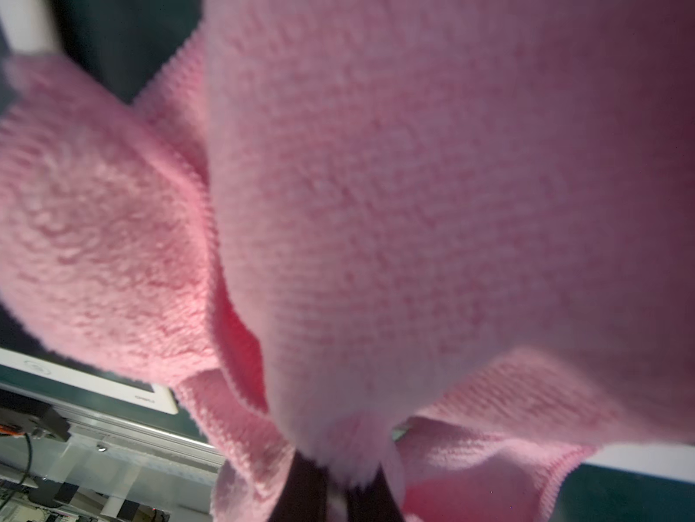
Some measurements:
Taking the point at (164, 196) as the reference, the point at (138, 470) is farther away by 24.6cm.
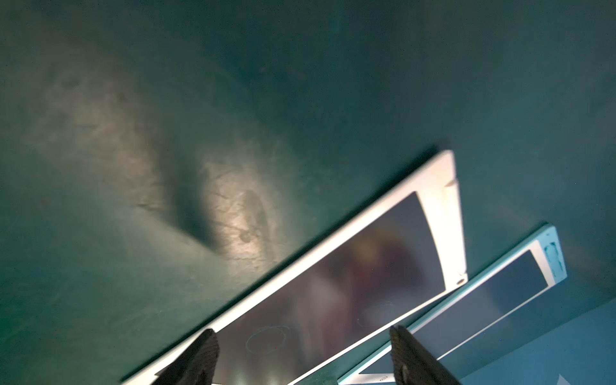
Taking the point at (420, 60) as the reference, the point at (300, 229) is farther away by 3.4cm.
